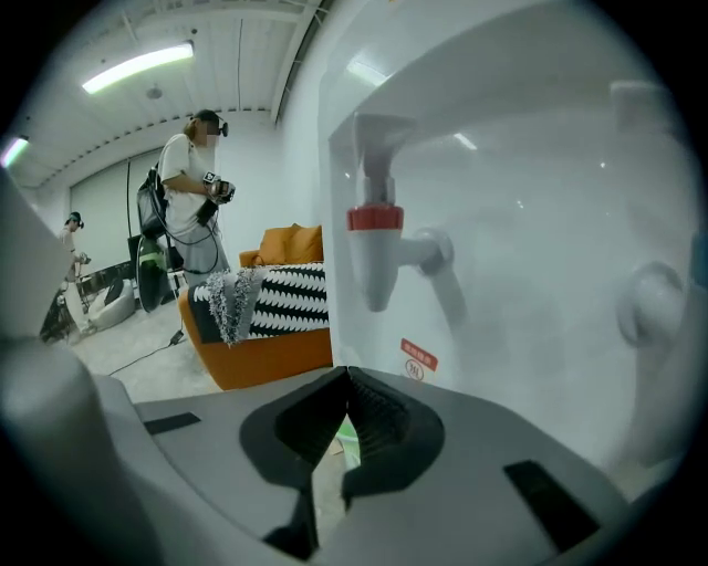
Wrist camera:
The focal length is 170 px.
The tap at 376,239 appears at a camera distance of 0.070m.
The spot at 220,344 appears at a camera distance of 0.423m.
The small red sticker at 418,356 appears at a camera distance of 0.113m.
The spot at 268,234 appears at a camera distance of 1.833m.
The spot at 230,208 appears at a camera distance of 2.019m.
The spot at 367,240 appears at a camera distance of 0.070m.
